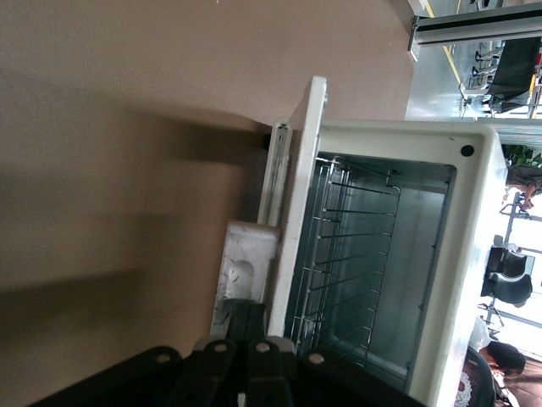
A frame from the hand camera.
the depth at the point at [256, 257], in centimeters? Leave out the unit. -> 15.8
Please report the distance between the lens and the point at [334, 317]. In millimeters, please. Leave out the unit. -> 459
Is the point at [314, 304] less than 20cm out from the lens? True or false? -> False
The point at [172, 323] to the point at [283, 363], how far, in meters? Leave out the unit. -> 0.220
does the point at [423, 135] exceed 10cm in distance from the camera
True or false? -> True
